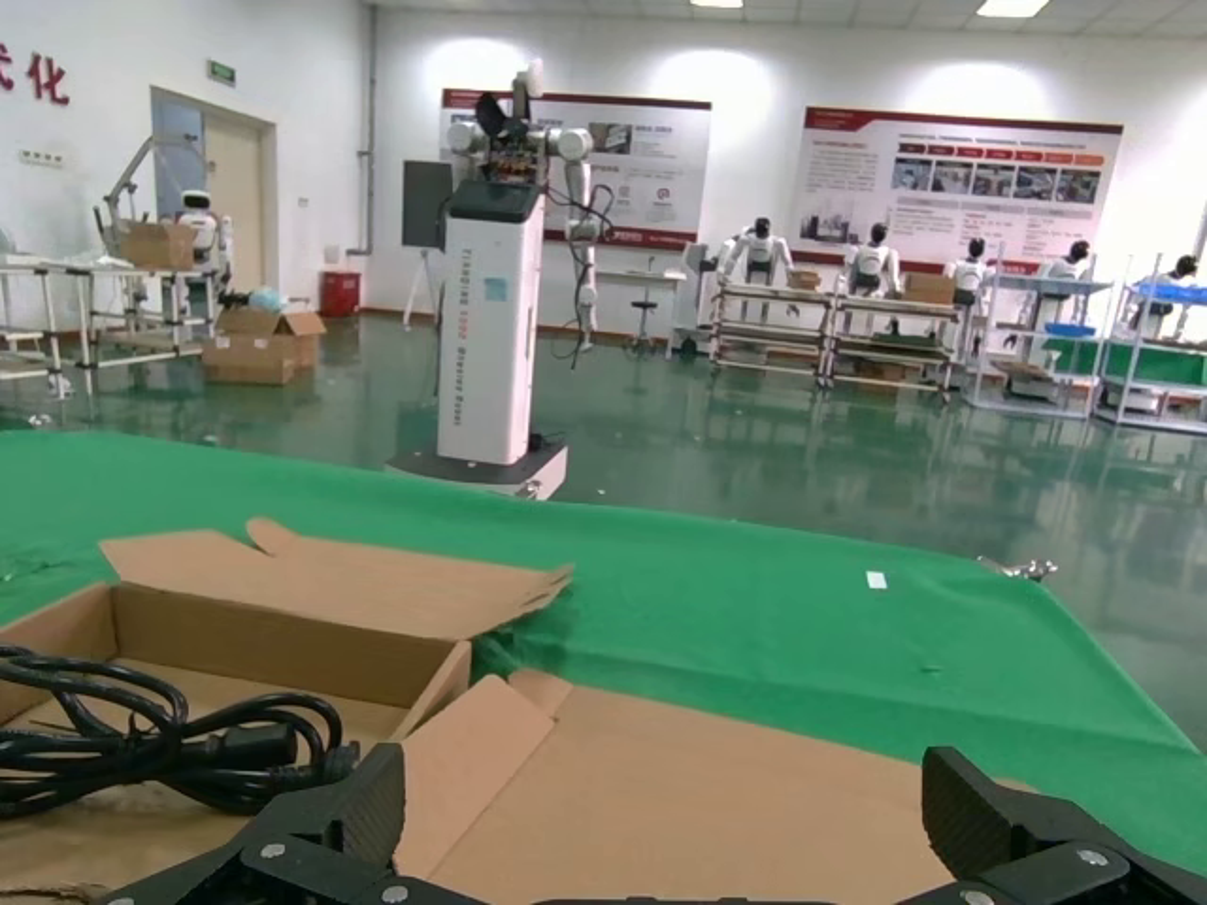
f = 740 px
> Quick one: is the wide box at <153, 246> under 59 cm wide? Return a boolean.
true
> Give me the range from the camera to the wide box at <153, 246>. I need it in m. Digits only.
4.670
